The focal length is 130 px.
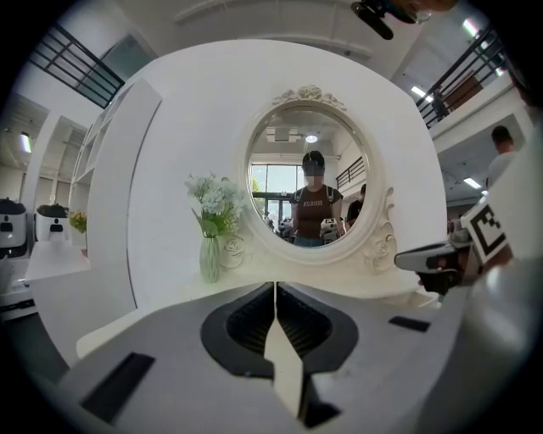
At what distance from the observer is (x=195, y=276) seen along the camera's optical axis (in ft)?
1.045

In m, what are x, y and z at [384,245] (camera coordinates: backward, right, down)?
(-0.346, 0.377, 0.094)

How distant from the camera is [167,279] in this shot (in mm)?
457

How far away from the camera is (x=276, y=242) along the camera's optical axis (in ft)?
1.244

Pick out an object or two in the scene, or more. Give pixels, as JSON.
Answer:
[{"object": "oval mirror", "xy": [310, 175]}]

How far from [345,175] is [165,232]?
76.9cm

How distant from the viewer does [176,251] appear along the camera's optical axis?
18.00 inches

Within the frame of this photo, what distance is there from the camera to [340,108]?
0.384 m

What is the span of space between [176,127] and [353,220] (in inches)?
35.97

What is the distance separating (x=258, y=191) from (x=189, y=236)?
12.93 inches

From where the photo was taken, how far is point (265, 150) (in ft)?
1.470

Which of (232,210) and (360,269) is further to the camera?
(360,269)

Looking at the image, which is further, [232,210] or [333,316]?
[232,210]

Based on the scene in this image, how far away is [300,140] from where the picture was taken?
44.4 cm

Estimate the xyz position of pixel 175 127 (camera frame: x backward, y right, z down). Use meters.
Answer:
(-0.489, -0.511, -0.474)

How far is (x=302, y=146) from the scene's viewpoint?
443 mm

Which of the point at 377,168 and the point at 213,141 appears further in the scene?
the point at 213,141

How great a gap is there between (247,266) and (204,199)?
10.33 inches
